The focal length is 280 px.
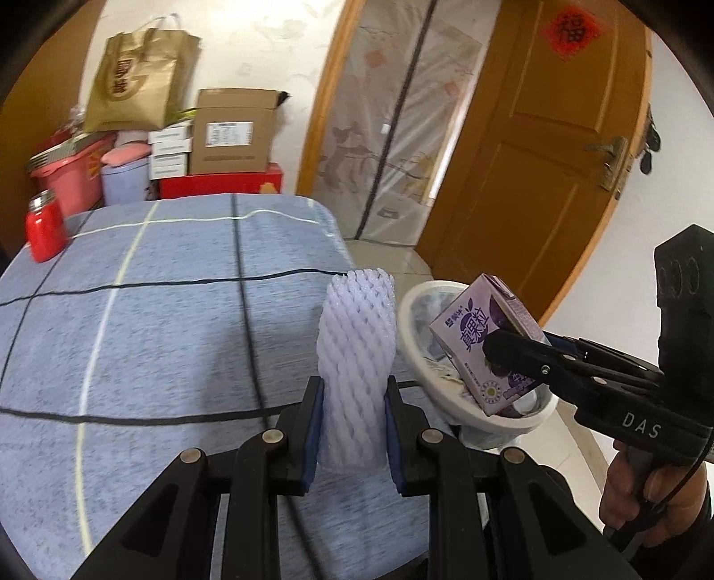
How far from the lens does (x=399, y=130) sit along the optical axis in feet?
3.76

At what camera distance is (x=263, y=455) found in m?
0.07

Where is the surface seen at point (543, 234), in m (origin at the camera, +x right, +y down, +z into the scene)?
(0.609, -0.249, 0.705)

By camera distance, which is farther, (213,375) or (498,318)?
(213,375)

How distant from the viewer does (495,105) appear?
90.9 cm

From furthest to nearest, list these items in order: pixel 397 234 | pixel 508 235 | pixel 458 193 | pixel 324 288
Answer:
1. pixel 397 234
2. pixel 458 193
3. pixel 508 235
4. pixel 324 288

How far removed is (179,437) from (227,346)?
0.304 feet

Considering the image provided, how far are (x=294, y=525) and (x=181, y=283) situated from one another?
0.850 ft

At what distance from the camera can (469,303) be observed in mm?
148

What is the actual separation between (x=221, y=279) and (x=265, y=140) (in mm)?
624

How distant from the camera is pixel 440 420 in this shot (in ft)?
0.72

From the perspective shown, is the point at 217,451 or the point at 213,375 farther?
the point at 213,375

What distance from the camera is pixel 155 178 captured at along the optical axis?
58.4 centimetres

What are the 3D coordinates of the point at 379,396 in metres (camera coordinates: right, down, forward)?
(0.010, 0.035, 0.110)

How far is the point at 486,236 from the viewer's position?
1.02 m

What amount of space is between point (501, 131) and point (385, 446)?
133.2 cm

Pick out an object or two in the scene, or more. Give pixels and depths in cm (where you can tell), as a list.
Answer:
- white foam net [354, 357]
- cardboard box [233, 133]: 60.8 cm
- wooden door [549, 147]: 62.9 cm
- red jar [44, 230]
- table [170, 340]: 20.5 cm
- gold paper bag [138, 80]

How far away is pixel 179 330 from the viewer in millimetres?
215
